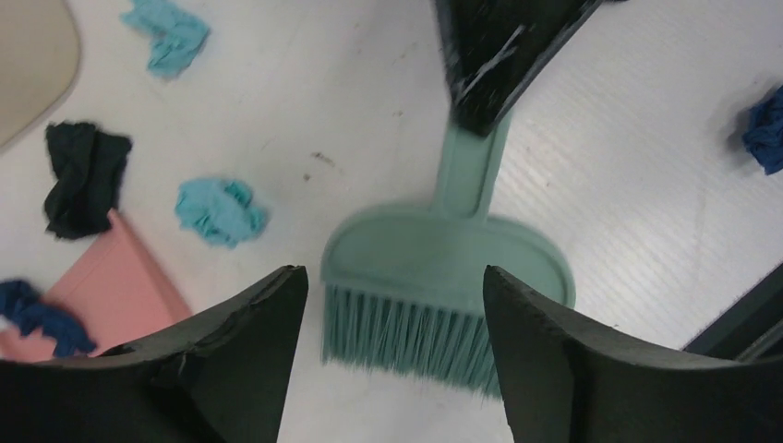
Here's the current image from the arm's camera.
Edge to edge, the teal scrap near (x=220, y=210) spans 4.4 cm.
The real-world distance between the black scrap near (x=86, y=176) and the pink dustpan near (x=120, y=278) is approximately 7.6 cm.
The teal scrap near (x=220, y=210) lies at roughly 25.1 cm from the camera.
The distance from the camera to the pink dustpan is 28.8 cm.
